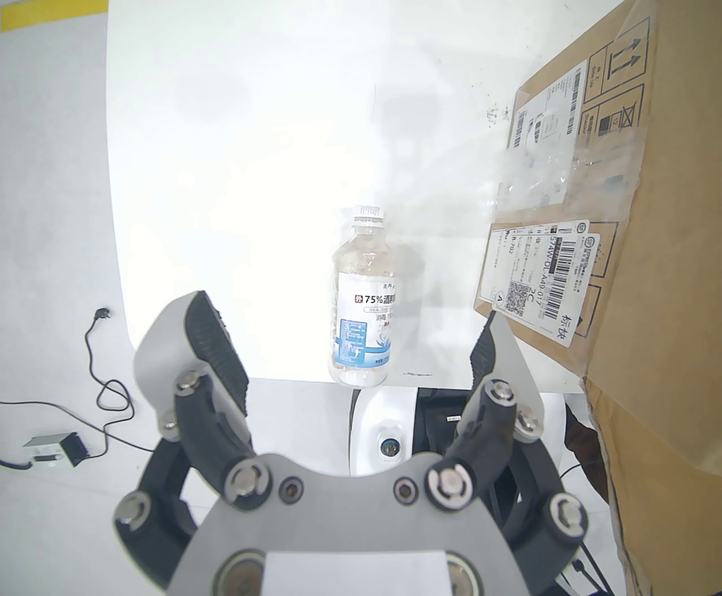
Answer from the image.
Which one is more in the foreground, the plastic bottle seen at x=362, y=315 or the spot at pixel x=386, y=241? The plastic bottle seen at x=362, y=315
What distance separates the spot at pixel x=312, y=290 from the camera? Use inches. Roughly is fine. 12 in
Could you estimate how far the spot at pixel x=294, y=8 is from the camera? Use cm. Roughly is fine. 24 cm
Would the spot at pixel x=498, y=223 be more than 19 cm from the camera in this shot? Yes
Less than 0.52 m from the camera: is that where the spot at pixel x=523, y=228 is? Yes
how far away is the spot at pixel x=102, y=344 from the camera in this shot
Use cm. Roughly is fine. 96 cm
